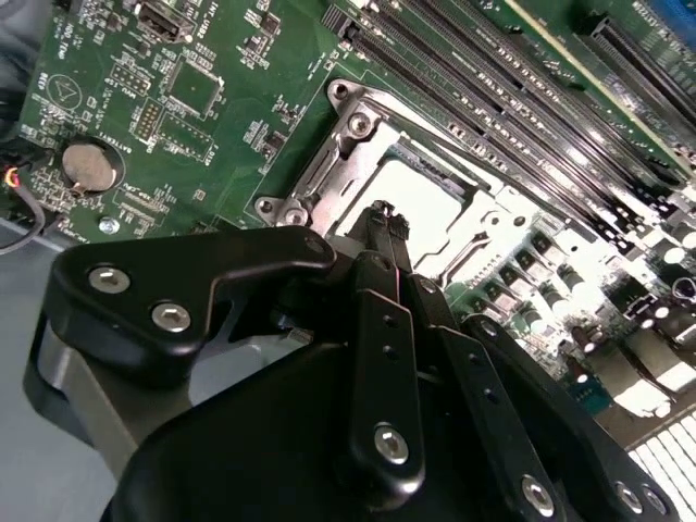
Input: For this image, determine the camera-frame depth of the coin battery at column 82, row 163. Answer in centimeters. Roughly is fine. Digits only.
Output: 17
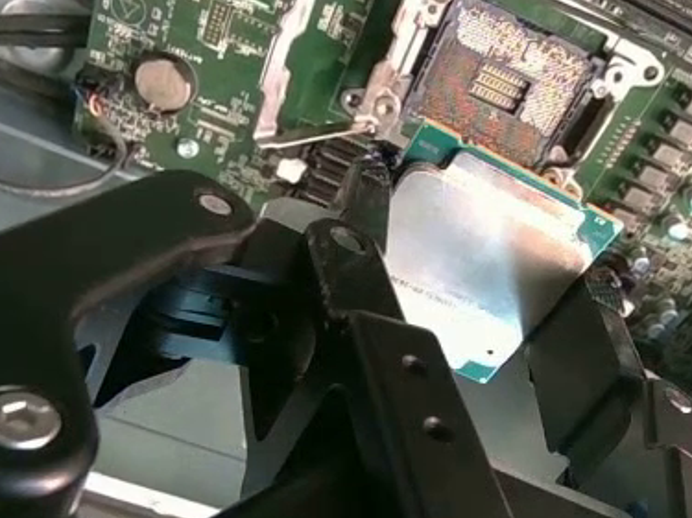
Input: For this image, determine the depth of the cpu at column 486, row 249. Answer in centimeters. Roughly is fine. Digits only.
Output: 14
